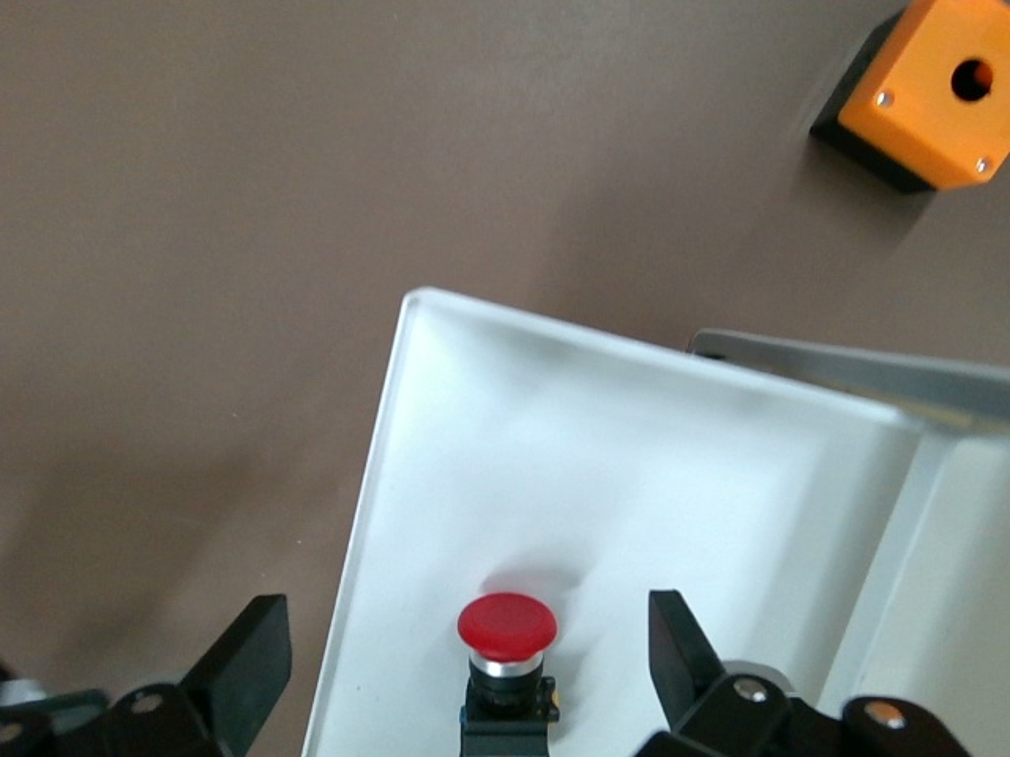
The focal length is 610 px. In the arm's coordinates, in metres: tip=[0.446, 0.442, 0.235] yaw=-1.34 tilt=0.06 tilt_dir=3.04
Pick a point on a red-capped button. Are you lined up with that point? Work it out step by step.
Red-capped button: at (507, 626)
Where the gripper would land: (484, 488)
Offset right in the picture ≈ 0.009 m
Offset up in the picture ≈ -0.047 m
Picture right, in the arm's axes = (cos(yaw), sin(yaw)) = (cos(-1.34), sin(-1.34)) = (0.229, -0.973)
Picture up, in the arm's axes = (-sin(yaw), cos(yaw)) = (0.973, 0.229)
Move = offset right · picture right + offset up · picture up = 0.009 · (0.229, -0.973) + (-0.047) · (0.973, 0.229) = (-0.044, -0.020) m
Target = tip + move = (0.446, 0.442) + (-0.044, -0.020) = (0.402, 0.422) m
Length of the move = √((-0.044)² + (-0.020)²) = 0.048 m
Lined up (within 0.02 m)? 0.048 ≥ 0.02, so no
